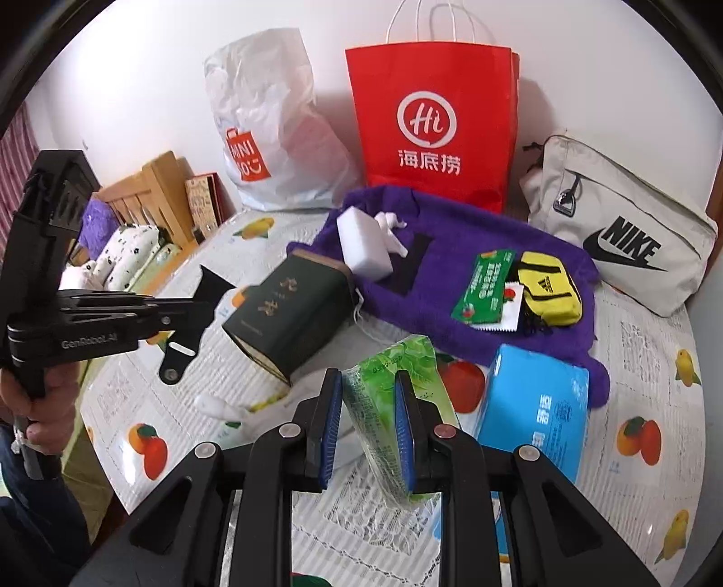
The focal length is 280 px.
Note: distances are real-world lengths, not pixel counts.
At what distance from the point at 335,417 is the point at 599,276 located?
39.4 centimetres

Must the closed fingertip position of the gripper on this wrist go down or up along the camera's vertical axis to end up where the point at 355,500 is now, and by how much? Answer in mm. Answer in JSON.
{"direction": "down", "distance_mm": 120}

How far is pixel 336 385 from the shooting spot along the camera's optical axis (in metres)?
0.108

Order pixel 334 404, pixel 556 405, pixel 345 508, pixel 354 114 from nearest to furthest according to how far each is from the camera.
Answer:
pixel 334 404 → pixel 556 405 → pixel 345 508 → pixel 354 114

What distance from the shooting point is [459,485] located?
55 millimetres

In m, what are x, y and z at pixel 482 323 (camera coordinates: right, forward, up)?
(0.114, 0.258, -0.016)

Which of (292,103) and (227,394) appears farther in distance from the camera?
(292,103)

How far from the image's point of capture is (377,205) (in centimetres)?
40.5

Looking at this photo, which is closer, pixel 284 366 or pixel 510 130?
pixel 284 366

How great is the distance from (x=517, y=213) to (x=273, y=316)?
418 millimetres

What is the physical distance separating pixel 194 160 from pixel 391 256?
803 millimetres

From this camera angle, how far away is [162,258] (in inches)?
34.42

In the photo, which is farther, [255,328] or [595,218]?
[595,218]

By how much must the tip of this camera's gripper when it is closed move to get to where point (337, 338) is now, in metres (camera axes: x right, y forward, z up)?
(-0.032, 0.159, 0.004)

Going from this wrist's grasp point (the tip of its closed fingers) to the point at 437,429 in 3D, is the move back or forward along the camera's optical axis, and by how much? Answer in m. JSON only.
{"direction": "back", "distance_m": 0.050}

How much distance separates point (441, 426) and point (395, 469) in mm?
39

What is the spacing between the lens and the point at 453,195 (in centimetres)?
37.5

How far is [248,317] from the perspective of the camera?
241mm

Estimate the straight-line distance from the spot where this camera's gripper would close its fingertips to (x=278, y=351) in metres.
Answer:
0.119

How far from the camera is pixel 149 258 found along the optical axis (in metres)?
0.906

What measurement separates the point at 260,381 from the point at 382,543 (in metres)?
0.197

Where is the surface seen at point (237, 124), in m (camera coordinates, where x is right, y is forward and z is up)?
(-0.198, 0.322, 0.279)

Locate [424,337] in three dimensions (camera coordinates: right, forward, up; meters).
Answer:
(0.029, 0.139, -0.015)

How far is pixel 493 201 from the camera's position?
1.150 ft

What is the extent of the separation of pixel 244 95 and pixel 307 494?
49.1cm

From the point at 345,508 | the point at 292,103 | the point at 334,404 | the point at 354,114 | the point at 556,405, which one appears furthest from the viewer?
the point at 354,114

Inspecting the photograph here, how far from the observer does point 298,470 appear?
0.067m
